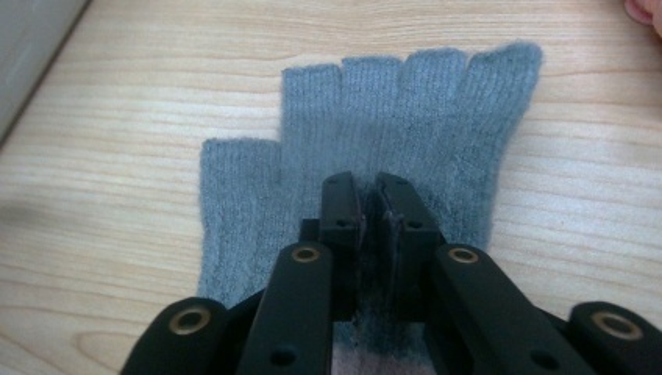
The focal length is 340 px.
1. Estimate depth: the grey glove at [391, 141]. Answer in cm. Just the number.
10.6
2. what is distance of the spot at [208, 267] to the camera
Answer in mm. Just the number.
103
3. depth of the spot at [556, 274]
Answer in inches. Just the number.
4.0
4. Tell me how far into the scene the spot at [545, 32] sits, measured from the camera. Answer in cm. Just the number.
13.6
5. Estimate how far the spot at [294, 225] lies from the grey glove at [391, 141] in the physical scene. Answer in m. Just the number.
0.040
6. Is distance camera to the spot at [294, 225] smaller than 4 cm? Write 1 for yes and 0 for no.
0
